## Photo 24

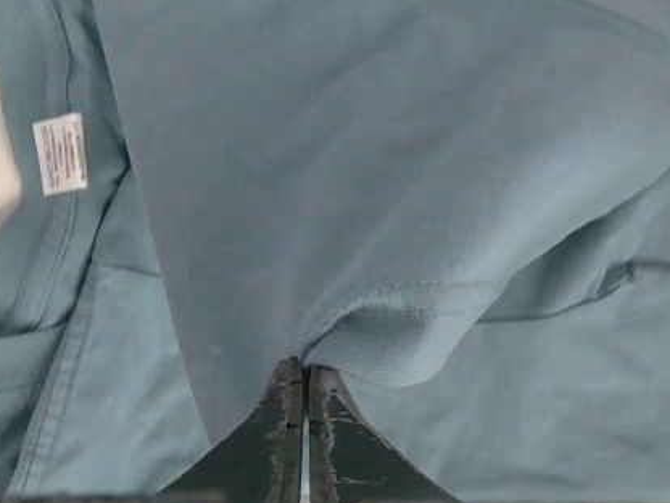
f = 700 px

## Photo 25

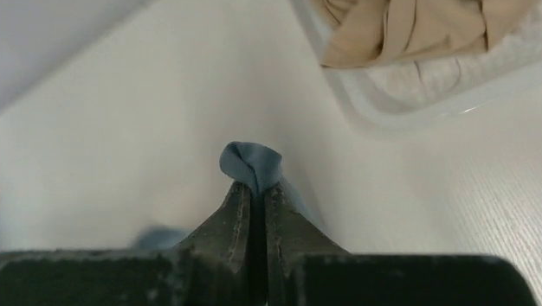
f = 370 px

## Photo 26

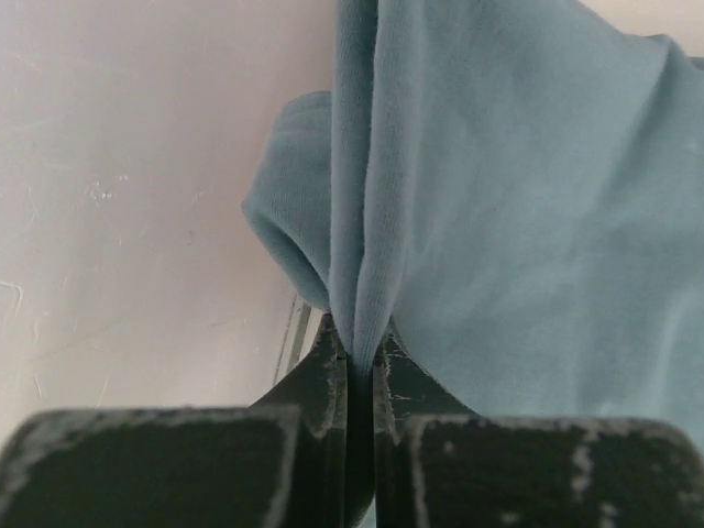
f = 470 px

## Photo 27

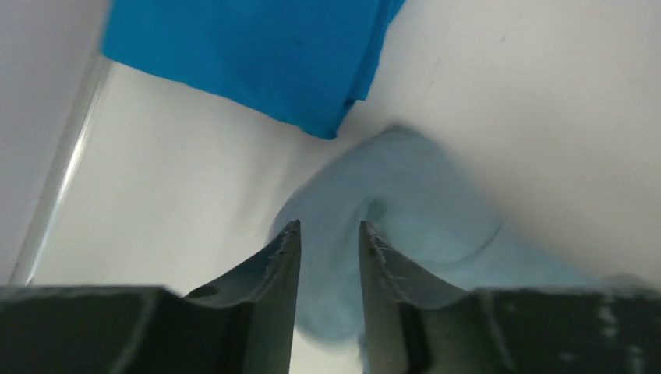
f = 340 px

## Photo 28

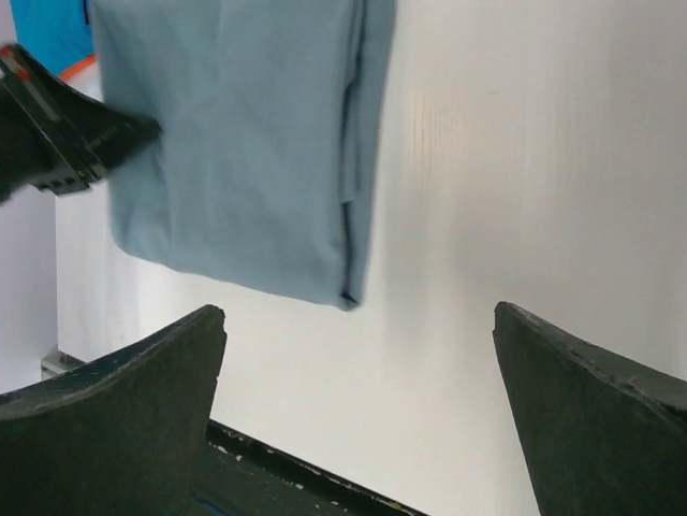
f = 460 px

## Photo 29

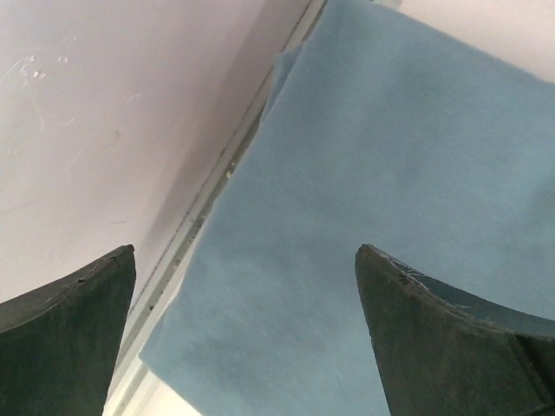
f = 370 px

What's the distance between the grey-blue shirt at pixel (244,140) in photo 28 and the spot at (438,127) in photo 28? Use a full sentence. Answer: The grey-blue shirt at pixel (244,140) in photo 28 and the spot at (438,127) in photo 28 sit about 0.150m from each other.
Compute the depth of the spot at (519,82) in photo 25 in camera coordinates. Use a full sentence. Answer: The distance from the camera to the spot at (519,82) in photo 25 is 0.352m.
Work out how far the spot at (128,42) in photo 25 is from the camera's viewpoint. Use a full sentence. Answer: Measured from the camera, the spot at (128,42) in photo 25 is 0.548m away.
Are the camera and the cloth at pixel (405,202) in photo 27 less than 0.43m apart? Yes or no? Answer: yes
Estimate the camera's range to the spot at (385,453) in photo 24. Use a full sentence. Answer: The estimated depth of the spot at (385,453) in photo 24 from the camera is 0.093m.
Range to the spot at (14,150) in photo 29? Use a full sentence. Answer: The spot at (14,150) in photo 29 sits 0.166m from the camera.
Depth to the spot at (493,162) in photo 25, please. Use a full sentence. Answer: Judging by eye, the spot at (493,162) in photo 25 is 0.356m from the camera.
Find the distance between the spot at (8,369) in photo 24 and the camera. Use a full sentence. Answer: From the lens, the spot at (8,369) in photo 24 is about 0.245m away.
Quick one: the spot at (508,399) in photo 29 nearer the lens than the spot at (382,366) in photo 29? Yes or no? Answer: yes
